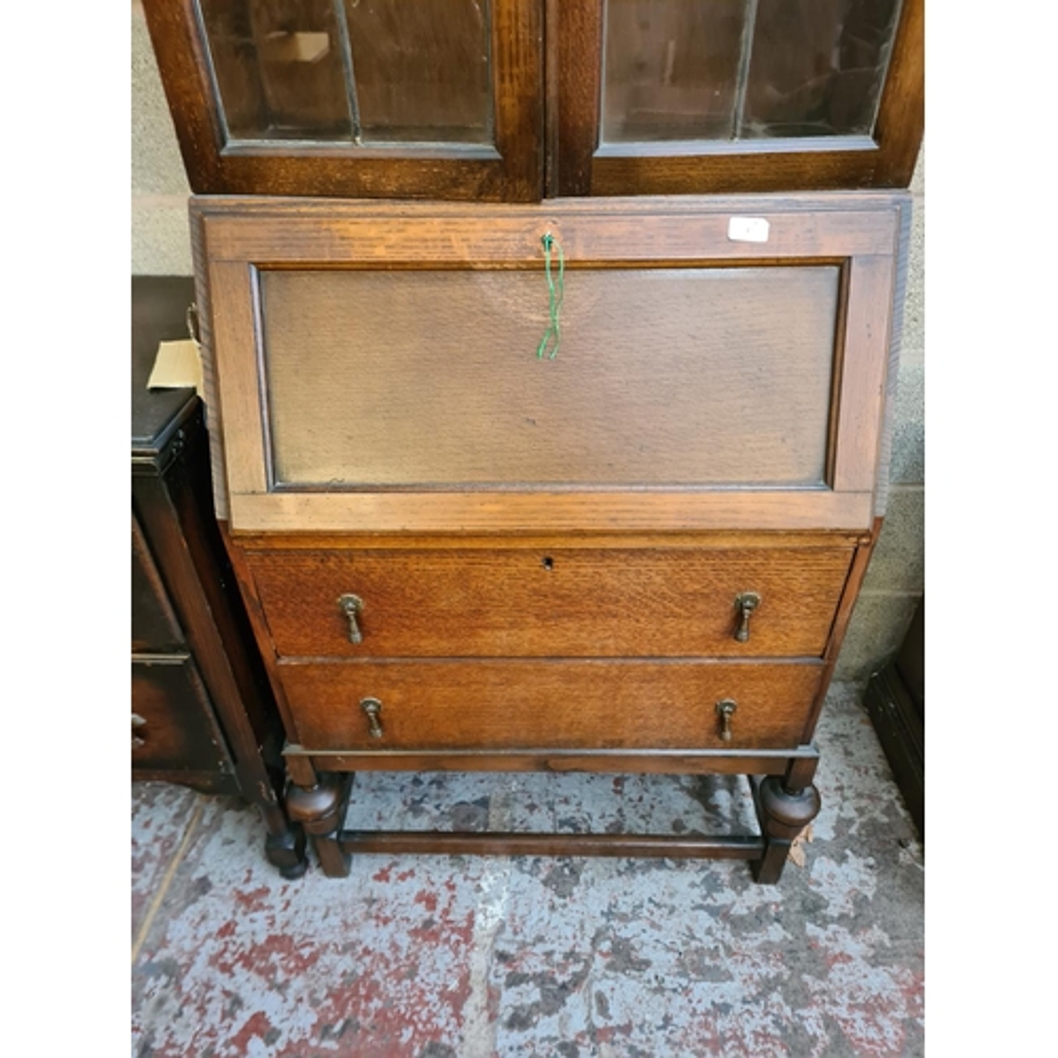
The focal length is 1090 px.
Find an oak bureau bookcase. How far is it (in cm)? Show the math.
Location: (549, 485)
Edges: (219, 479), (879, 491)
Size in the image = sqrt((879 - 219)^2 + (491 - 479)^2) = 660 px
Actual size ≈ 73.5 cm
Depth = focal length * actual size / size in the image = 1090 * 73.5 / 660 = 121.4 cm
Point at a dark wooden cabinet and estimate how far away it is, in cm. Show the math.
Location: (191, 604)
Edges: (136, 282), (288, 874)
Size in the image = sqrt((288 - 136)^2 + (874 - 282)^2) = 611 px
Actual size ≈ 79.9 cm
Depth = focal length * actual size / size in the image = 1090 * 79.9 / 611 = 142.5 cm
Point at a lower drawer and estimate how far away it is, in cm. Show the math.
Location: (551, 703)
Edges: (288, 703), (813, 699)
Size in the image = sqrt((813 - 288)^2 + (703 - 699)^2) = 525 px
Actual size ≈ 67.3 cm
Depth = focal length * actual size / size in the image = 1090 * 67.3 / 525 = 139.7 cm
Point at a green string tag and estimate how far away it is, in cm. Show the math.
Location: (553, 299)
Edges: (551, 358), (553, 235)
Size in the image = sqrt((553 - 551)^2 + (358 - 235)^2) = 123 px
Actual size ≈ 13.5 cm
Depth = focal length * actual size / size in the image = 1090 * 13.5 / 123 = 119.6 cm
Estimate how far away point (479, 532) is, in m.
1.23
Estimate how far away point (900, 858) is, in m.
1.67
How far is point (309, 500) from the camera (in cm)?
121.4
